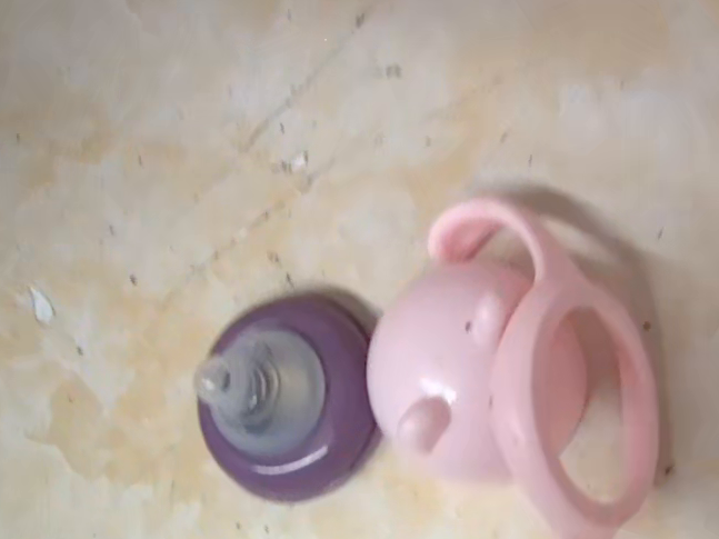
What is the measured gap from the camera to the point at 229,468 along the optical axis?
25.9 centimetres

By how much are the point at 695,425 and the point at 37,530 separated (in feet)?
0.817

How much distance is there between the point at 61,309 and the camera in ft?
1.085

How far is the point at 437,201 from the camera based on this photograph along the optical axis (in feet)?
0.904

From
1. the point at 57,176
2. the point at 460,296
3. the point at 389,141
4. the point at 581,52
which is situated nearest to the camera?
the point at 460,296

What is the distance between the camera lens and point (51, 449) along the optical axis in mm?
317

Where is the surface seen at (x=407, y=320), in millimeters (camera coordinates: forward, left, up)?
(221, -16, -14)

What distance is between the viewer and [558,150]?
261mm

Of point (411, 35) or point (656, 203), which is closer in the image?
point (656, 203)

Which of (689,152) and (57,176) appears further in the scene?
(57,176)

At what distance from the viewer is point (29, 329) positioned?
0.335 m

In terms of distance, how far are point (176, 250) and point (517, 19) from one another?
0.154 metres

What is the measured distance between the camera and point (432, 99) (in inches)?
11.27

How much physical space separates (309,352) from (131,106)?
142 mm

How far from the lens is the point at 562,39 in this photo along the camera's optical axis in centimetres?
27.1

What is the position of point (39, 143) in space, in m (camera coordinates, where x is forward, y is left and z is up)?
(0.356, 0.127, 0.046)

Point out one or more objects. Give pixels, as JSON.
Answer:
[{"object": "pink handle ring", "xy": [586, 415]}]

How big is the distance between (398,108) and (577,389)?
0.404ft
